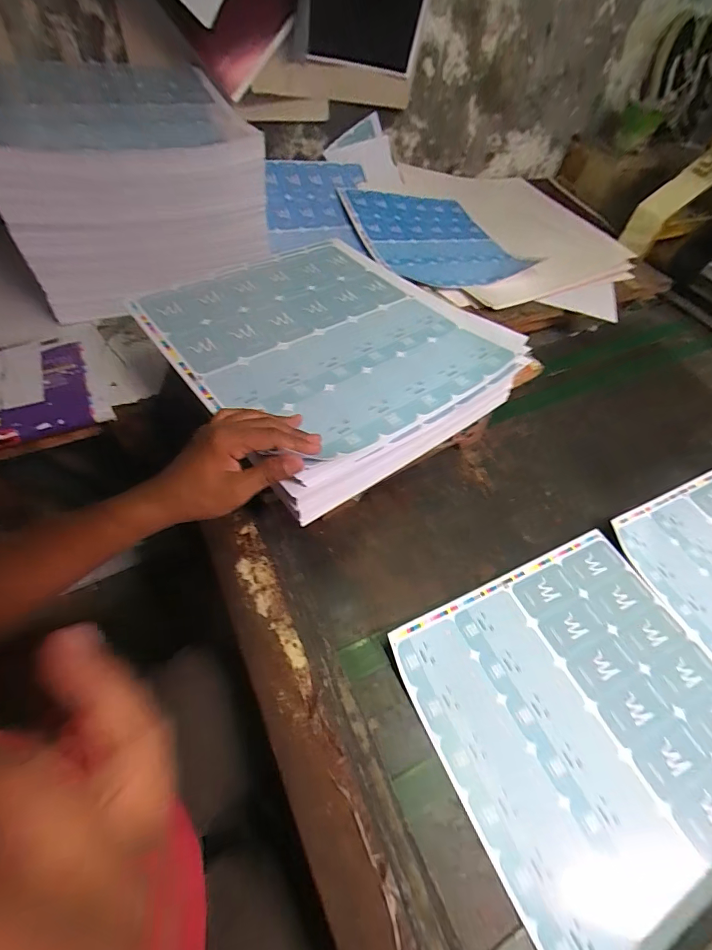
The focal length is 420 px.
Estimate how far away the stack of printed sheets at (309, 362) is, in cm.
56.0
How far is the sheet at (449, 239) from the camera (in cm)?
95.4
